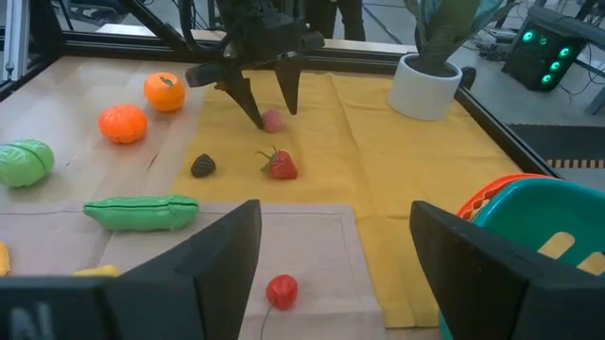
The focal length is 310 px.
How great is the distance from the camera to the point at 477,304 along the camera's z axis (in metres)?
0.070

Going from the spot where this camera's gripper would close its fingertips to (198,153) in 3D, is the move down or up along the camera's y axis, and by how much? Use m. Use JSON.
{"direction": "up", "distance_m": 0.038}

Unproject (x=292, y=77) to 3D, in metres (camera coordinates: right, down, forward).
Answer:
(-0.011, -0.123, 0.414)

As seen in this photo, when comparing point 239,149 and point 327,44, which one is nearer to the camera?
point 239,149

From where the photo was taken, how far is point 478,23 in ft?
1.354

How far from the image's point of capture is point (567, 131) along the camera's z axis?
223.6cm

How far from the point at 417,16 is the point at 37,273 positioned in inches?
20.79

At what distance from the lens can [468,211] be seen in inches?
9.29

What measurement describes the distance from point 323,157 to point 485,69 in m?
3.419

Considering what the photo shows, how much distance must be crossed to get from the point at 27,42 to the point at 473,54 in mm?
3922

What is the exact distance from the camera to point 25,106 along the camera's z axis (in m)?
0.415

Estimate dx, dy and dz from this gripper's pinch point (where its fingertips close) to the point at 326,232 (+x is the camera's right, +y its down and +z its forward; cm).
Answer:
(1.5, 4.4, 19.6)

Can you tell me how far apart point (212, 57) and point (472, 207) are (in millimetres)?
509

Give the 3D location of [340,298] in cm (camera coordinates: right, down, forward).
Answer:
(3.3, 10.7, 25.4)

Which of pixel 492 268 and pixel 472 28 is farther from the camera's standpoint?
pixel 472 28

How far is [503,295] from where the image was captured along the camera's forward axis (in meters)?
0.063

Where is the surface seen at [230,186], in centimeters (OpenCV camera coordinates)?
(-7.7, 1.8, 33.9)

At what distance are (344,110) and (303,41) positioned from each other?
0.136m

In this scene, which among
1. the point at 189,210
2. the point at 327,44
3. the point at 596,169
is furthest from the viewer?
the point at 596,169

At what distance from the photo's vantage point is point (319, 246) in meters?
0.292

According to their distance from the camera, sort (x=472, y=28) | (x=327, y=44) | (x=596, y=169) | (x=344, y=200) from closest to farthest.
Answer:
(x=344, y=200), (x=472, y=28), (x=327, y=44), (x=596, y=169)

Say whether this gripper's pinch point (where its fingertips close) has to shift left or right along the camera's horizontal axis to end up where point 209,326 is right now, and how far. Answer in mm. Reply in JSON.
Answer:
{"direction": "left", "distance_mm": 31}

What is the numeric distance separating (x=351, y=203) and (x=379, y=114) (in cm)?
21.2

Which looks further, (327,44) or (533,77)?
(533,77)

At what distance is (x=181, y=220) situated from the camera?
27.7 cm

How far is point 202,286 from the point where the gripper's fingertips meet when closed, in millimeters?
54

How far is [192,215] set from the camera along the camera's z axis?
0.280 meters
